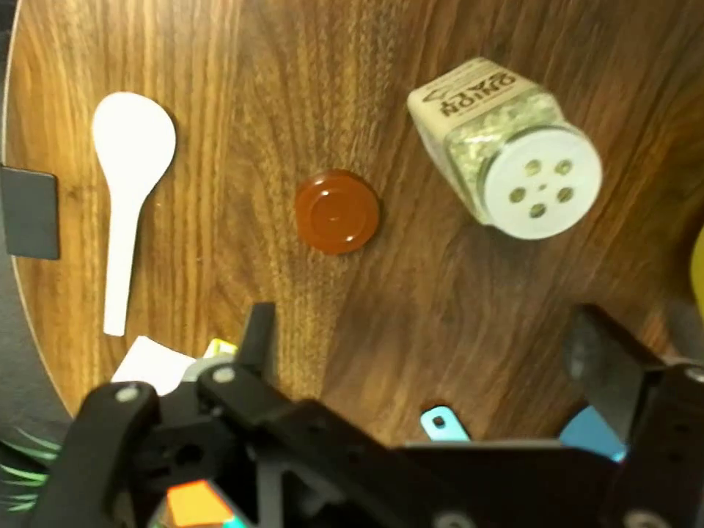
### Approaching the reddish-brown lid to sweep it apart from the spice bottle at 468,121: come at it from the left or right, in camera terms?
right

### In pixel coordinates with the origin at the top-left and y increasing downward, which has the larger y value: the reddish-brown lid or the spice bottle at 468,121?
the reddish-brown lid

### If the arms must not cross, with one working from the image's left and the other from its right, which object goes to the left arm, the spice bottle at 468,121 or the reddish-brown lid?
the reddish-brown lid

### Reading the picture upward from its lower edge, which comes last, the spice bottle at 468,121 or the reddish-brown lid?
the spice bottle

